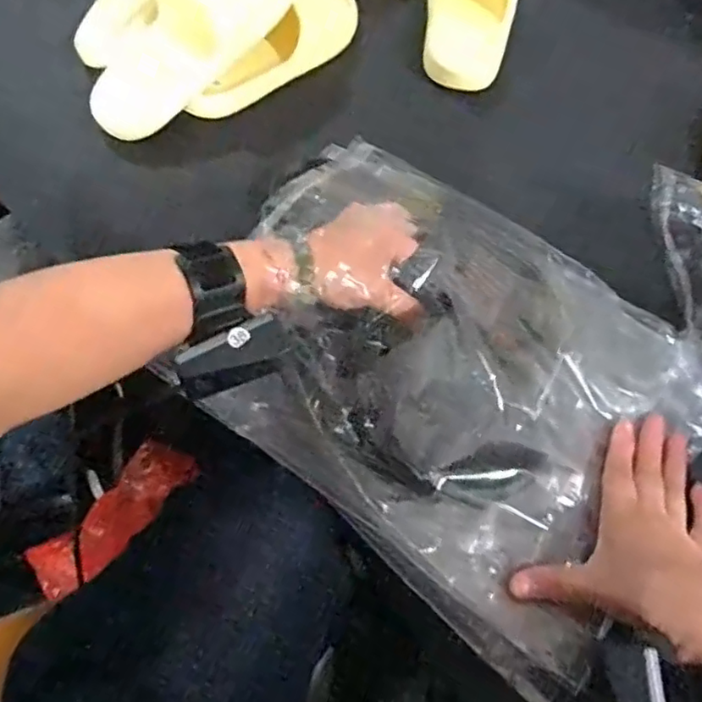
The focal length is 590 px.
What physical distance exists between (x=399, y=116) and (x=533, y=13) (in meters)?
0.247

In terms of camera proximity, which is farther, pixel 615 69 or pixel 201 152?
pixel 615 69

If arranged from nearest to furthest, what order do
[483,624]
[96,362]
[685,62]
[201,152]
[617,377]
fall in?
[96,362]
[483,624]
[617,377]
[201,152]
[685,62]

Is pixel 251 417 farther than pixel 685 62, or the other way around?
pixel 685 62

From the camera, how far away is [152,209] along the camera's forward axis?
1.918 feet

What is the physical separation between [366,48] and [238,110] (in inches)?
6.62

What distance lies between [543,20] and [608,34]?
80 mm

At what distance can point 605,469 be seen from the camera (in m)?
0.450

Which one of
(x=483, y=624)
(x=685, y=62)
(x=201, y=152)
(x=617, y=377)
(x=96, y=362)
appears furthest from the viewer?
(x=685, y=62)

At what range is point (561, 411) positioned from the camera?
46.3 cm

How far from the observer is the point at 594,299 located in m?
0.496

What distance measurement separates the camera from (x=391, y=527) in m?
0.420

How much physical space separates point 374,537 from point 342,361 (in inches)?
4.89

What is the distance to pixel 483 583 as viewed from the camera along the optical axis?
41.5 cm

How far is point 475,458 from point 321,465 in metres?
0.108

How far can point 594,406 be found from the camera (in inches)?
18.43

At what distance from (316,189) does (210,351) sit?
0.512 ft

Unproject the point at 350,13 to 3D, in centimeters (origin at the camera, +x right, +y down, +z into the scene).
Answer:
(-0.1, -37.1, 63.5)

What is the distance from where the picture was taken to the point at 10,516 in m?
0.667

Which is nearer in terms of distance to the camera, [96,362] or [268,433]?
[96,362]

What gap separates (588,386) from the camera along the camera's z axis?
474mm

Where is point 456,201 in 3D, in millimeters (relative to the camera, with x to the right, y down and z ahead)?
(92, -130, 514)

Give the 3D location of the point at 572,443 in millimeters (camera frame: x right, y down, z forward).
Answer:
(167, 69, 457)
